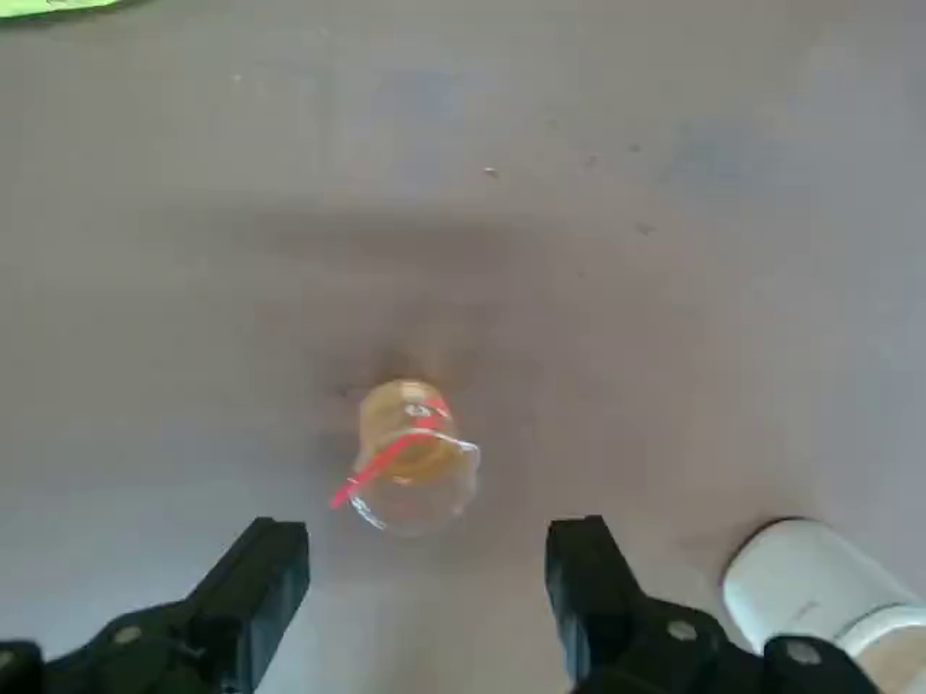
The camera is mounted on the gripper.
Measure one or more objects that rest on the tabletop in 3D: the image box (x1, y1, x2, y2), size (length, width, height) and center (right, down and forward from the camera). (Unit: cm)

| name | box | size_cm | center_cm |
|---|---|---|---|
| clear plastic cup | [333, 380, 480, 536] | [8.0, 7.9, 9.2] | [-3.7, 7.0, 39.7] |

